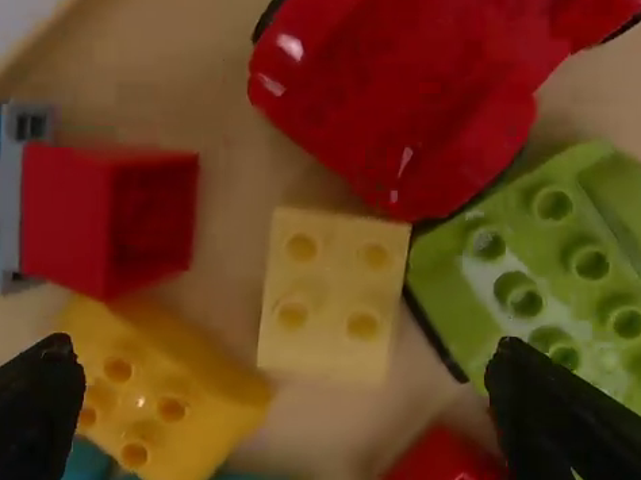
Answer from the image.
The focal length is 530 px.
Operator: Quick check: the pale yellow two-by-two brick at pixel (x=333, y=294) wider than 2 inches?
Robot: no
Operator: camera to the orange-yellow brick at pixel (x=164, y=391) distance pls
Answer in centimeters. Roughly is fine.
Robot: Depth: 13 centimeters.
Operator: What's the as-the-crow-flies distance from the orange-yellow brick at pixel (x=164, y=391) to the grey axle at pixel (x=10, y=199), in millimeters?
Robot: Estimated: 63 millimeters.
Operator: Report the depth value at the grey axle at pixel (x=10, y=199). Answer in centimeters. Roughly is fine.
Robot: It's about 13 centimeters away.
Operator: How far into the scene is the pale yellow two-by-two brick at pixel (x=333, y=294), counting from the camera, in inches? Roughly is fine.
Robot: Its depth is about 5 inches.
